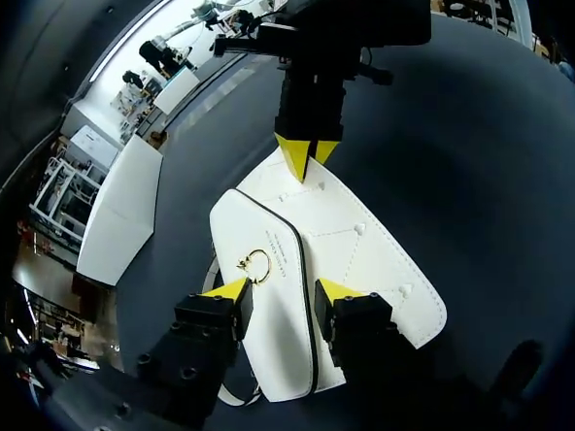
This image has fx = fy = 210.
Between the spot at 214,252 and the spot at 237,107, the one more in the foreground is the spot at 214,252.
The spot at 156,301 and the spot at 456,237 sit about 44 cm from each other.
From the viewpoint of this photo, the spot at 456,237 is 13 cm away.
The real-world distance between the spot at 237,107 and the spot at 142,92 is approximately 479 cm.
From where the picture was taken, the spot at 142,92 is about 313 cm away.
The straight-line distance between the spot at 214,252 and the spot at 221,46 is 24 cm.
